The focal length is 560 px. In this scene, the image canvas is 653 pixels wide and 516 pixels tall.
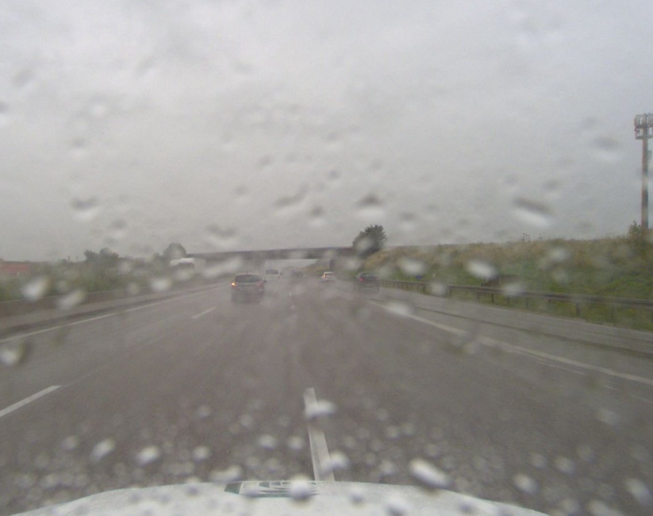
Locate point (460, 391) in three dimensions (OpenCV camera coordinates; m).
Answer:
(1.55, 1.59, 6.87)

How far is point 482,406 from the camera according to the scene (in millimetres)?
6374

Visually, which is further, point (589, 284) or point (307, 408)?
point (589, 284)

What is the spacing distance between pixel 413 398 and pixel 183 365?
402 centimetres

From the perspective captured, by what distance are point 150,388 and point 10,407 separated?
1.70 meters

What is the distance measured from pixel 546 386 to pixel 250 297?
66.9 feet

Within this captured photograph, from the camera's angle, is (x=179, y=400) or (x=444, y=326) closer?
(x=179, y=400)

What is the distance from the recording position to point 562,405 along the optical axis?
642 cm

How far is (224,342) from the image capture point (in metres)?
11.6

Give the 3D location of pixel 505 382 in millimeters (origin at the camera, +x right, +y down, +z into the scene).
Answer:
(2289, 1618, 7609)

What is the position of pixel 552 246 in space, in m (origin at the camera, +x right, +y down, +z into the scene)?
(13.94, -0.68, 37.11)

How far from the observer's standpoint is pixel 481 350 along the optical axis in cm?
1070

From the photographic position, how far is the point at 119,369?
836cm

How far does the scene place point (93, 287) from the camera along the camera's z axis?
22.9 m

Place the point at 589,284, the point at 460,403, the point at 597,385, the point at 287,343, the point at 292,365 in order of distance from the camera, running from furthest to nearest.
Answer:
1. the point at 589,284
2. the point at 287,343
3. the point at 292,365
4. the point at 597,385
5. the point at 460,403

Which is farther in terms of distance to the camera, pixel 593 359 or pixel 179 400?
pixel 593 359

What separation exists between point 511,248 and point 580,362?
33.2 meters

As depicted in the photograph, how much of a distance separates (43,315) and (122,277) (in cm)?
1013

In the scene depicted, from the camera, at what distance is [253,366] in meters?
8.75

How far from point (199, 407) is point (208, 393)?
2.19 ft

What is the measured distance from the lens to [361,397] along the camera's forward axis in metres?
6.78

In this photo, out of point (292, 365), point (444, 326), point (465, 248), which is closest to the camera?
point (292, 365)

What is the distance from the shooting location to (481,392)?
7.16 m
